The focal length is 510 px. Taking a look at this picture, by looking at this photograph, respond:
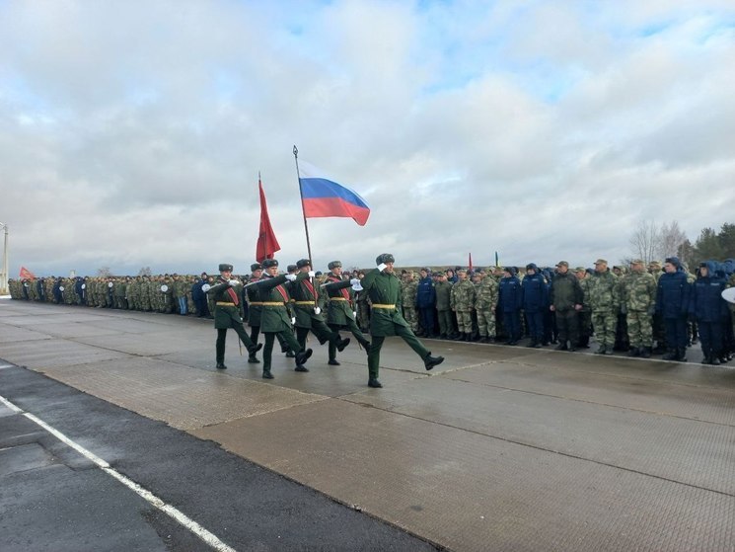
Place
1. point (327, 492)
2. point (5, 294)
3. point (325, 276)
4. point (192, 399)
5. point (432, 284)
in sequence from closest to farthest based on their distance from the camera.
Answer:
point (327, 492) < point (192, 399) < point (432, 284) < point (325, 276) < point (5, 294)

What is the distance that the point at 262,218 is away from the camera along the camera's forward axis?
34.0 ft

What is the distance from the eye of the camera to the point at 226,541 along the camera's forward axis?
3081mm

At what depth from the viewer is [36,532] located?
10.7ft

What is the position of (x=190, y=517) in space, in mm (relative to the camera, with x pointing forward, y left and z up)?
(3387, 1168, -1599)

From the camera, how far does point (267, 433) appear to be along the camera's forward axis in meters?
5.12

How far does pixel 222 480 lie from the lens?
400cm

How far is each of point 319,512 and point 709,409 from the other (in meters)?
4.94

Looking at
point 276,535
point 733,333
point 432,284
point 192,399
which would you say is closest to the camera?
point 276,535

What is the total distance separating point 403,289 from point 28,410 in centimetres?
899

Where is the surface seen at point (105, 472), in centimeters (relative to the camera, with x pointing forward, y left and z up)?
(419, 215, -161)

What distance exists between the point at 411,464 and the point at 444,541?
4.02 feet

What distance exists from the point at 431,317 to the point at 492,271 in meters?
1.94

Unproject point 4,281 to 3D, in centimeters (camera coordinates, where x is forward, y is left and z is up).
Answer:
(4360, 3091, -52)

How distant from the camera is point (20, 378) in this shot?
8.13 meters

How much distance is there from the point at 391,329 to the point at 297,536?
4.27 m

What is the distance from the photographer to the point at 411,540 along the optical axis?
3088 mm

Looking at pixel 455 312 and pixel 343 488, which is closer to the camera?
pixel 343 488

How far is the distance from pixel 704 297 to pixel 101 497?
29.2 feet

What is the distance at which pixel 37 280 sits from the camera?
1346 inches

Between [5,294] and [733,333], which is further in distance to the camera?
[5,294]

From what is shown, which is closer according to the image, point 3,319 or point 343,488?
point 343,488

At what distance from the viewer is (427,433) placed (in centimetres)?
511
